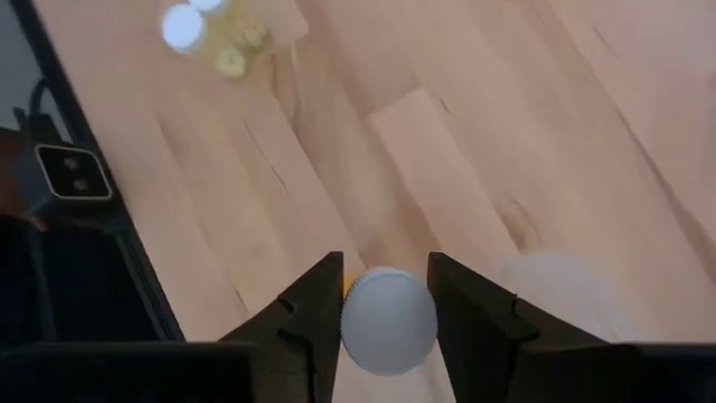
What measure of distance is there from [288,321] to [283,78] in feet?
0.771

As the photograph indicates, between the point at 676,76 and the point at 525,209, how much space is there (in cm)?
11.8

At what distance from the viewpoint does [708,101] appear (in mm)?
212

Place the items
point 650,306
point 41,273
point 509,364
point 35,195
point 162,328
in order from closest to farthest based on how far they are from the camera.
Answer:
1. point 509,364
2. point 650,306
3. point 35,195
4. point 162,328
5. point 41,273

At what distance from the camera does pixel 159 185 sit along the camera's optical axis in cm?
27.9

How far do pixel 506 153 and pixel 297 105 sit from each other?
14.9cm

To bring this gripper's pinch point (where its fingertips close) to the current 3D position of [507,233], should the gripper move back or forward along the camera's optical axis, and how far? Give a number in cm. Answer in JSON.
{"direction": "forward", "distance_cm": 12.2}

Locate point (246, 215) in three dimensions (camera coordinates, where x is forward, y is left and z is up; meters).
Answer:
(0.266, 0.080, -0.009)

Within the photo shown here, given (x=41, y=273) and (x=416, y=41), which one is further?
(x=41, y=273)

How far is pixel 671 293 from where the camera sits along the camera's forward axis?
0.212 m

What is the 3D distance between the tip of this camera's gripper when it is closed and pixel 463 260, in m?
0.142

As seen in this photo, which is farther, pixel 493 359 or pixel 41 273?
pixel 41 273

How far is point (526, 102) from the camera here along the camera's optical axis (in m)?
0.232

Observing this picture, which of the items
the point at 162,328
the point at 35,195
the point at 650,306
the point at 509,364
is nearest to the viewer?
the point at 509,364

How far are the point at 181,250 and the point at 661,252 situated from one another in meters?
0.321

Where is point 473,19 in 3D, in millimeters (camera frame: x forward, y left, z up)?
(241, -79, 123)

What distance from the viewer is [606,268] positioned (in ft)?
0.720

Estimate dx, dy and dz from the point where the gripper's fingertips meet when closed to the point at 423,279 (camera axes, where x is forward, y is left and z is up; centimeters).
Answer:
(13.1, -3.5, -3.2)

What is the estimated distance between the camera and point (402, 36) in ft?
0.820

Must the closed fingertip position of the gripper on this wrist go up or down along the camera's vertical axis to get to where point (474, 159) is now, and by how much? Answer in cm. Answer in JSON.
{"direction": "up", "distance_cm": 4.7}

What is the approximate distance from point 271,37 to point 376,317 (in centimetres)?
24.3

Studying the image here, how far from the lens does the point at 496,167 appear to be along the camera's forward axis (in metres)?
0.235

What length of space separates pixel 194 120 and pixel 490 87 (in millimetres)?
218

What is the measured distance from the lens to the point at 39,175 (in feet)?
0.786

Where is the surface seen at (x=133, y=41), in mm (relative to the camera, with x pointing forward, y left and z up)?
(295, 182, 133)

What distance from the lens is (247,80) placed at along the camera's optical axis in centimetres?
27.2
